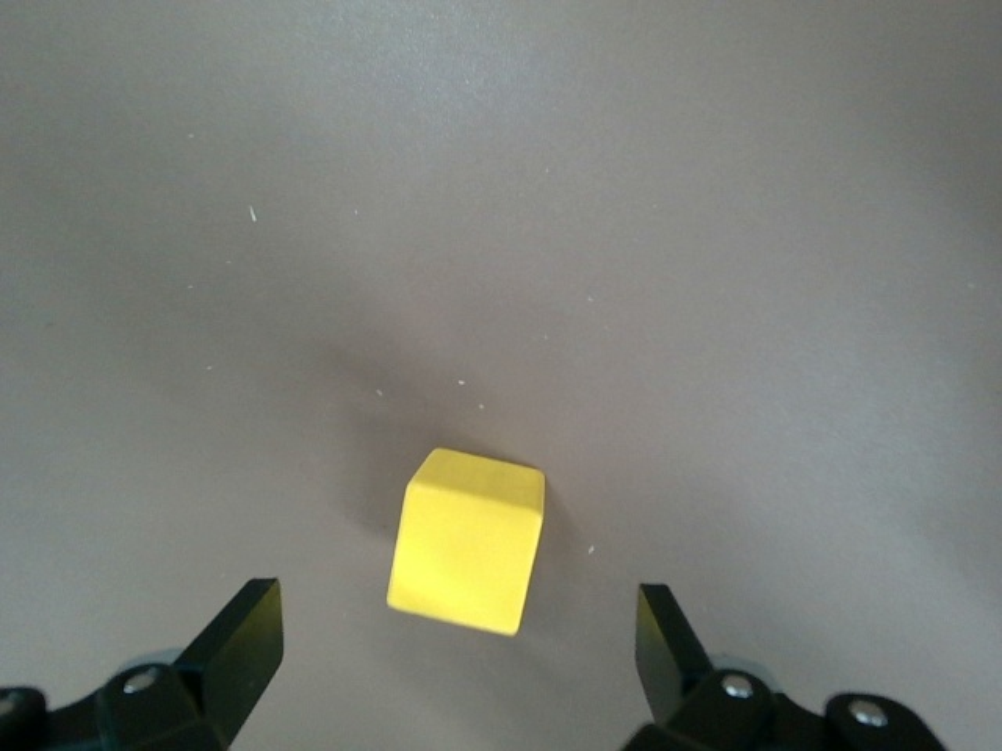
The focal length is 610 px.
### Estimate the camera's range to the block. Use centimetres.
20.6 cm

### Looking at the block, how wide is it in centimetres?
4.7 cm

